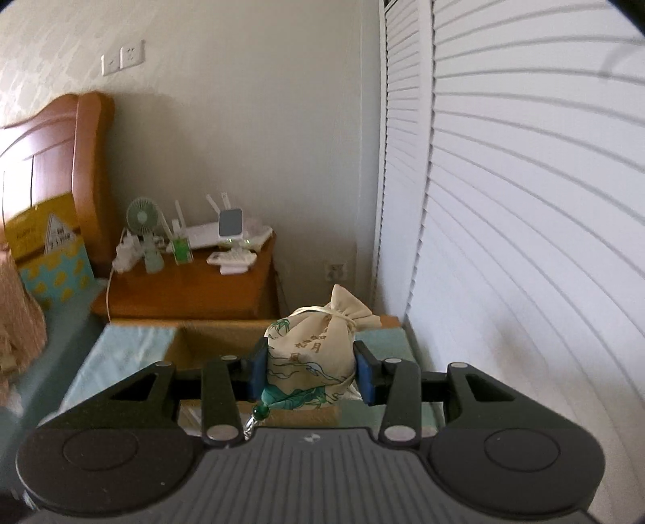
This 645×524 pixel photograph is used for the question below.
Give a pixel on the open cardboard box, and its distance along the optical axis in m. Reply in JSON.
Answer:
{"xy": [209, 346], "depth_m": 0.416}

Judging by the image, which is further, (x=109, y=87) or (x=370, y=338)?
(x=109, y=87)

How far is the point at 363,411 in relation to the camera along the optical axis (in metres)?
0.35

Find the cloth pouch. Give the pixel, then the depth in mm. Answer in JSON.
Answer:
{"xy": [312, 354], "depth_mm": 121}

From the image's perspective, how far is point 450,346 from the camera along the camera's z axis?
13.13 inches

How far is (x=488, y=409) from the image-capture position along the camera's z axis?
59 millimetres

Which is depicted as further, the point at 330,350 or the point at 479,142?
the point at 479,142

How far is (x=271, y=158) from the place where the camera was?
2.840ft

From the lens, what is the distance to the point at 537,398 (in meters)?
0.16

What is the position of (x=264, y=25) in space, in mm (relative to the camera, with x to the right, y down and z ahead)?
(-140, -737, 643)

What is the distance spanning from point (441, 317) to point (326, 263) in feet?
2.33

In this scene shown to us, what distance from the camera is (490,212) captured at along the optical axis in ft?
0.77

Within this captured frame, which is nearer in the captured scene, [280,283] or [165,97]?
[165,97]

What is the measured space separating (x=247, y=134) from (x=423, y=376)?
2.948ft

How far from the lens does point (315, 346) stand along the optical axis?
12.4cm

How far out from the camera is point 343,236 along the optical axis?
1.00 m

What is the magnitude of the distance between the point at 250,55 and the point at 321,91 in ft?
0.80

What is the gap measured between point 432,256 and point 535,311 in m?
0.23

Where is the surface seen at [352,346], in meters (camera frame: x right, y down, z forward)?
(0.018, 0.030, 0.130)
